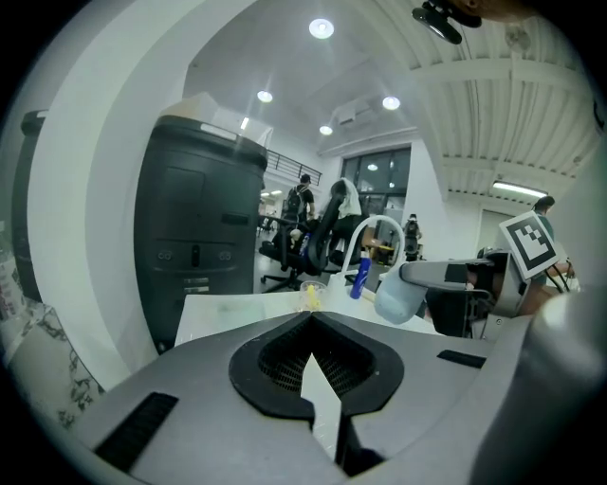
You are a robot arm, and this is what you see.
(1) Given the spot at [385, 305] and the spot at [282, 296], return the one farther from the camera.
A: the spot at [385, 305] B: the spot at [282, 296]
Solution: B
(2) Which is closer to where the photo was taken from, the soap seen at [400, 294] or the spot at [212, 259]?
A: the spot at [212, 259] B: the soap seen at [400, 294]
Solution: B
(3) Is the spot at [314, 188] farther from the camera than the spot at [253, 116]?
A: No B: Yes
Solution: B
